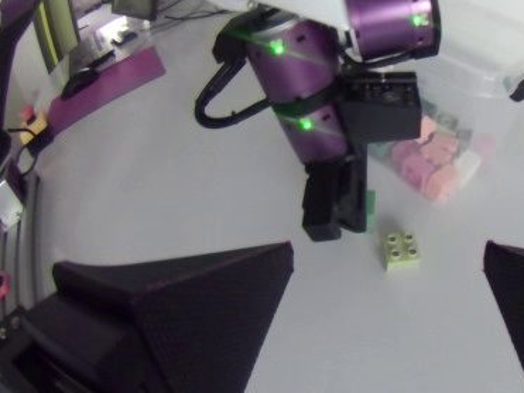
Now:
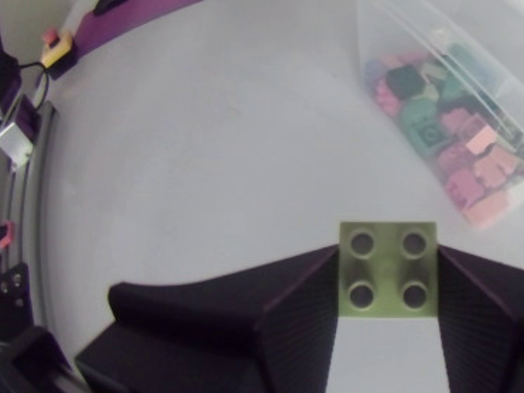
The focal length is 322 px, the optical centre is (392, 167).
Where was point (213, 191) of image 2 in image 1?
[200, 218]
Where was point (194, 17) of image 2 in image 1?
[157, 90]
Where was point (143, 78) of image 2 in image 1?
[120, 143]
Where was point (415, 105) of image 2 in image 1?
hidden
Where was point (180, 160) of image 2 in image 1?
[165, 200]
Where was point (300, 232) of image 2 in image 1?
[283, 235]
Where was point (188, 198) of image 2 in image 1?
[178, 228]
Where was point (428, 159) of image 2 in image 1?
[383, 158]
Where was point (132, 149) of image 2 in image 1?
[119, 199]
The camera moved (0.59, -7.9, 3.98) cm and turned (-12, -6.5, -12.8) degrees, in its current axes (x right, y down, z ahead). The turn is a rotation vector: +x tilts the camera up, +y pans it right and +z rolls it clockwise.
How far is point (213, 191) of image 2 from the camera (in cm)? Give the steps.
In image 1: (200, 218)
Lens distortion: too large to triangulate
Depth ≈ 29.1 cm
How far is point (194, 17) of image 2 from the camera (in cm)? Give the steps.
In image 1: (157, 90)
Lens distortion: too large to triangulate
Depth ≈ 44.7 cm
